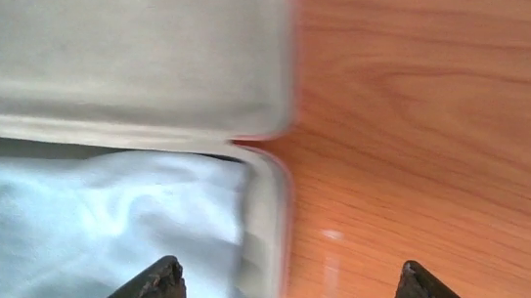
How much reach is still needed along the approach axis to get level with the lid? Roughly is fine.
3in
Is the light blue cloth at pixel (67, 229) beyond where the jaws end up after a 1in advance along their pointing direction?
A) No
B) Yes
B
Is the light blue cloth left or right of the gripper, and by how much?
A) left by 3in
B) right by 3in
A
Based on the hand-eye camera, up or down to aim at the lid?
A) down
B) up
B
